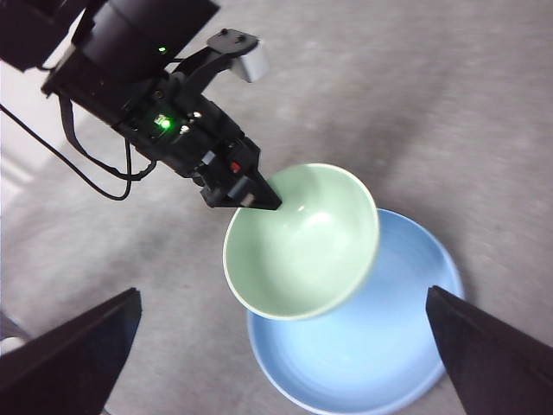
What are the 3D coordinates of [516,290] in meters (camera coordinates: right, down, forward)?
(0.202, 0.073, 0.340)

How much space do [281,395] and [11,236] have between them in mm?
578

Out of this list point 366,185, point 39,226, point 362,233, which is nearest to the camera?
point 362,233

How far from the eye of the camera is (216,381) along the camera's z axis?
1.304 ft

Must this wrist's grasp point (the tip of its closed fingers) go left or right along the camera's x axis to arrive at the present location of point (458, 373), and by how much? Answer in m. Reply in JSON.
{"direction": "right", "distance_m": 0.045}

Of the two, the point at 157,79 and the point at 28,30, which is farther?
the point at 157,79

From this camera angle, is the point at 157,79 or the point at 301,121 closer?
the point at 157,79

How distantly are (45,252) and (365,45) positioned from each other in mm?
593

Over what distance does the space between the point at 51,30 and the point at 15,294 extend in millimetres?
508

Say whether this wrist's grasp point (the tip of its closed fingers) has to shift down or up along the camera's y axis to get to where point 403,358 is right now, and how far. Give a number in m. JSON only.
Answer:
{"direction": "down", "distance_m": 0.103}

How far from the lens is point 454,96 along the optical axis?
478 mm

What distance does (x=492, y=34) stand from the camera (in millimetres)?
509

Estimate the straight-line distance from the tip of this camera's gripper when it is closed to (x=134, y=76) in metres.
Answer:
0.200

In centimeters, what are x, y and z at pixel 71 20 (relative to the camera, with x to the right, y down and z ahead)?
(-12.7, -11.2, 23.5)

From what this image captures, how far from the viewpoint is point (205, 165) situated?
0.308 m

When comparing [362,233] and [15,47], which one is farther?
[362,233]

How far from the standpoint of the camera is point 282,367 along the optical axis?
367 mm

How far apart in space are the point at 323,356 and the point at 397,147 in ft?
0.840

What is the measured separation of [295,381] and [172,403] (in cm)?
14.0

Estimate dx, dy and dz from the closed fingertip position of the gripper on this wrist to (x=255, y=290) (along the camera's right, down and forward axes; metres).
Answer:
(-0.026, 0.044, 0.216)

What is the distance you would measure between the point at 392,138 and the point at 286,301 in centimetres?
25.3

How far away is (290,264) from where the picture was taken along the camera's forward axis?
0.363 metres

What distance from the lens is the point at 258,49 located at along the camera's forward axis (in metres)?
0.280

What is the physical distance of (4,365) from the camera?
7.8 cm

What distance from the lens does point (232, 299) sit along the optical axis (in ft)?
1.450

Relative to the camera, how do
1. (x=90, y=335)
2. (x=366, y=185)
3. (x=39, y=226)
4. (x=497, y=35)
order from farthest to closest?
(x=39, y=226) > (x=497, y=35) > (x=366, y=185) > (x=90, y=335)

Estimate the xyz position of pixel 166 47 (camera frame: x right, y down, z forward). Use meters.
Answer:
(-0.074, -0.101, 0.248)
